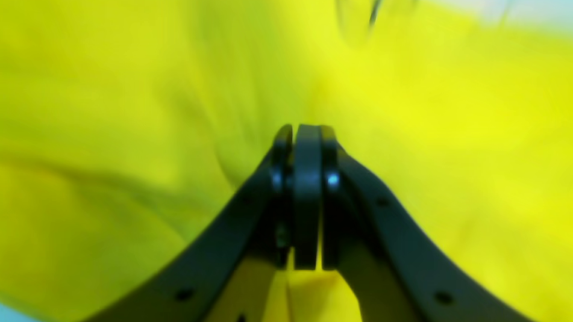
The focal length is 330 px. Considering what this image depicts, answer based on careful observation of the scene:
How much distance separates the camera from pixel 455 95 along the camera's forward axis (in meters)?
0.154

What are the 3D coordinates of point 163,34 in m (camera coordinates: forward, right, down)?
(0.175, -0.061, -0.063)

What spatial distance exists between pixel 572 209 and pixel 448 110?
0.245ft

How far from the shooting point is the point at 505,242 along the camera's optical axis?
14.8cm

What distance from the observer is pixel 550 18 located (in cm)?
14.8

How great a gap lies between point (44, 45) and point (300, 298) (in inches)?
7.32

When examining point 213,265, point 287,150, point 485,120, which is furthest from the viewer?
point 485,120

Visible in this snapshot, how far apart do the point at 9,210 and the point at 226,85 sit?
0.136m

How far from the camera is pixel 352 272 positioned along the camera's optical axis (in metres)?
0.089

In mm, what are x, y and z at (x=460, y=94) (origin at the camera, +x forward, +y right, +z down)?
(153, 83, -32)

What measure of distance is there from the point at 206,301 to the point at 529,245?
0.518ft

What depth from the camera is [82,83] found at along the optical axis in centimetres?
18.0

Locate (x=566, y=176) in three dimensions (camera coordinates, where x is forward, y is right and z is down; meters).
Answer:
(0.145, 0.132, 0.007)

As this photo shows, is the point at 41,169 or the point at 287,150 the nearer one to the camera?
the point at 287,150

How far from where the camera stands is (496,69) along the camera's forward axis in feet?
0.497

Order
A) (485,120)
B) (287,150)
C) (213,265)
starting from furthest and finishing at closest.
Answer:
1. (485,120)
2. (287,150)
3. (213,265)

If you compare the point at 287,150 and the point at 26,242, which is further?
the point at 26,242

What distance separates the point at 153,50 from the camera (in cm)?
17.5

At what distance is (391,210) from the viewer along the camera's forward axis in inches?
3.08

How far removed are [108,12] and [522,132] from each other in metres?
0.213

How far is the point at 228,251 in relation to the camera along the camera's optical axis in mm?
69

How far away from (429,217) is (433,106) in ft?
0.175

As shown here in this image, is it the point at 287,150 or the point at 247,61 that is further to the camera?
the point at 247,61
